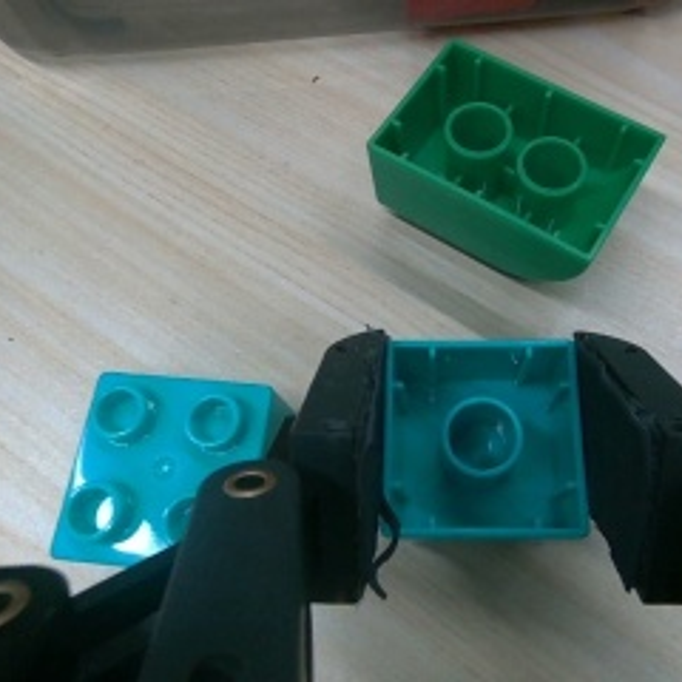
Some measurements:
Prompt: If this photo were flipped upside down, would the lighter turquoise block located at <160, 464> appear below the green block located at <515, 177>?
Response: no

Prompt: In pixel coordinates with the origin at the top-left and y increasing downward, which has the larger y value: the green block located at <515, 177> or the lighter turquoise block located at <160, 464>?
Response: the lighter turquoise block

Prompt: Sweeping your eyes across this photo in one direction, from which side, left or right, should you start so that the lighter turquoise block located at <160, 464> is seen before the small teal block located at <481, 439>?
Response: left

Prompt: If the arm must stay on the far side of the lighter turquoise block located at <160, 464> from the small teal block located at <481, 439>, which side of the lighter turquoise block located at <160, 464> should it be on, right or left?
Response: left

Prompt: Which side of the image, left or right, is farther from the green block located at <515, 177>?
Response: left

